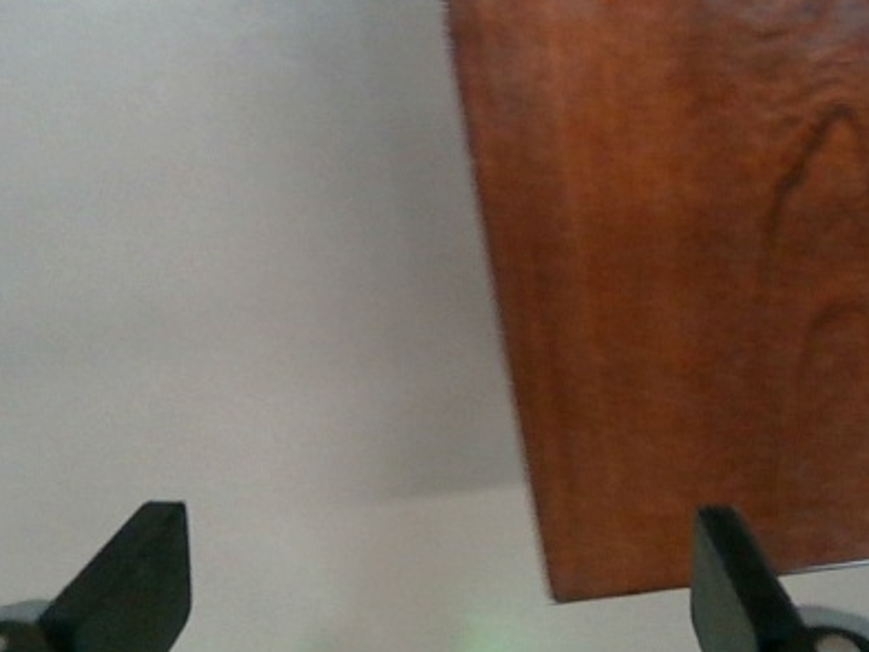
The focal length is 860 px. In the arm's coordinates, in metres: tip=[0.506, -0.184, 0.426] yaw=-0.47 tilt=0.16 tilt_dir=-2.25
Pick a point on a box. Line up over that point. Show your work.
Box: at (775, 195)
Where the gripper would land: (486, 245)
Error right in the picture ≈ 0.125 m
Error up in the picture ≈ 0.021 m
Picture right, in the arm's axes = (cos(yaw), sin(yaw)) = (cos(-0.47), sin(-0.47)) = (0.892, -0.453)
Picture up, in the arm's axes = (-sin(yaw), cos(yaw)) = (0.453, 0.892)
Move = error right × picture right + error up × picture up = 0.125 × (0.892, -0.453) + 0.021 × (0.453, 0.892) = (0.121, -0.038) m
New position = tip + move = (0.506, -0.184) + (0.121, -0.038) = (0.627, -0.222) m
Distance to move = √(0.121² + (-0.038)²) = 0.127 m
Lined up before moving (within 0.02 m)? 0.127 ≥ 0.02, so no
